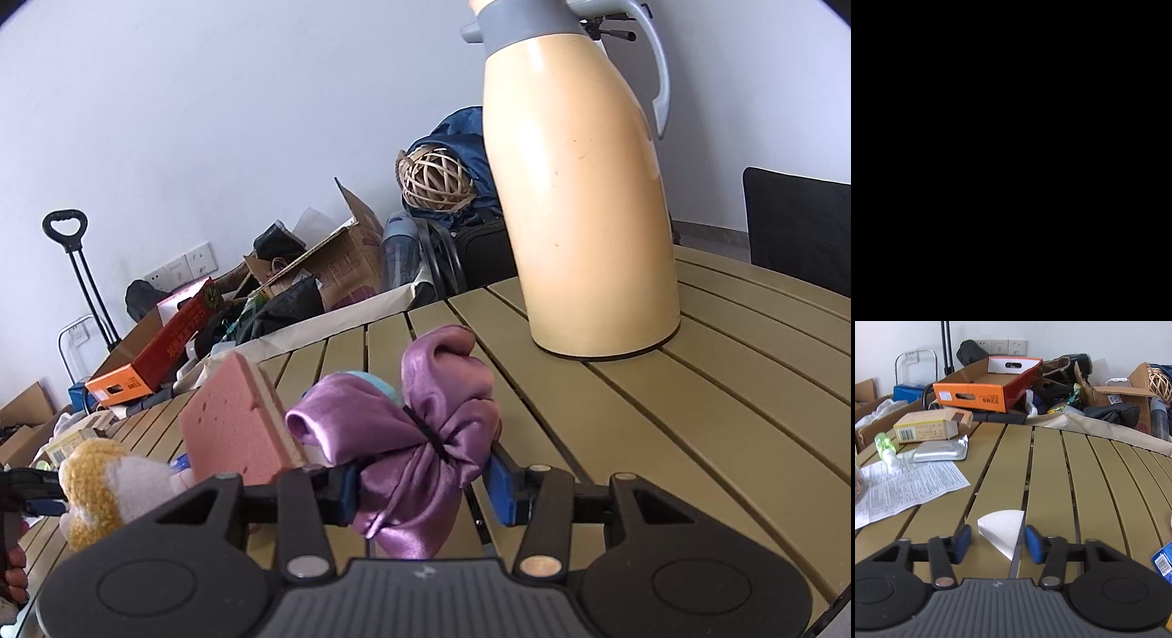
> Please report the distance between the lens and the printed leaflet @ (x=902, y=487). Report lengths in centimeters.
about 21 centimetres
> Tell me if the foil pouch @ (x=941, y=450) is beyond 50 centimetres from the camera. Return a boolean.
false
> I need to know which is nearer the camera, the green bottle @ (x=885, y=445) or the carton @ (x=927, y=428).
the green bottle
